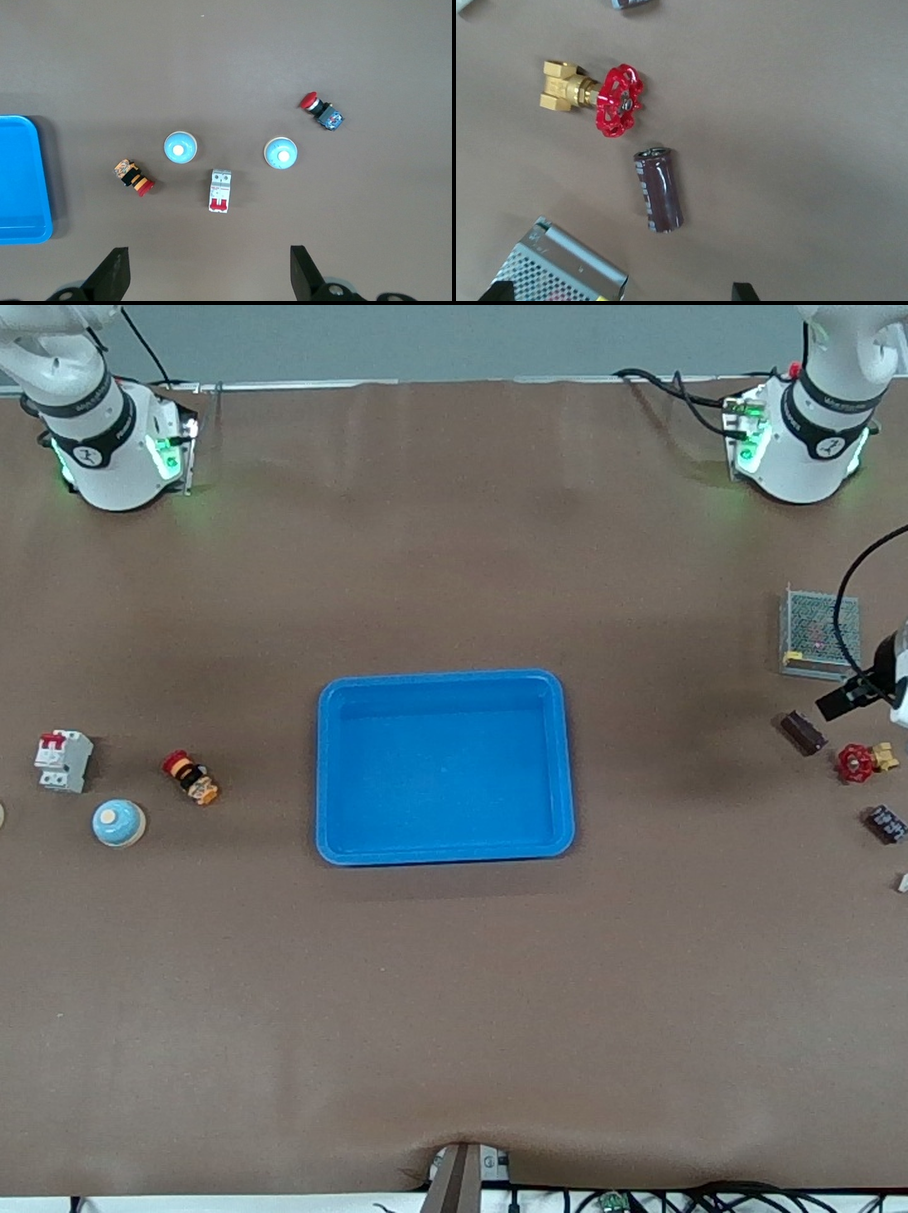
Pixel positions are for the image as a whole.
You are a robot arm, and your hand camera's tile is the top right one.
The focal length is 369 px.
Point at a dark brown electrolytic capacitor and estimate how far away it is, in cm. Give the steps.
Position in the image: (657, 189)
Edge pixels: (651, 149), (665, 232)
Size in pixels = sqrt((665 - 651)**2 + (232 - 149)**2) = 84 px
Actual size ~ 6.7 cm
Distance from the camera = focal length * actual size / size in pixels = 369 * 6.7 / 84 = 29.4 cm
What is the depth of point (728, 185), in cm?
29.7
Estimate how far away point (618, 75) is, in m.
0.243
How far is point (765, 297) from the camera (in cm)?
32.3
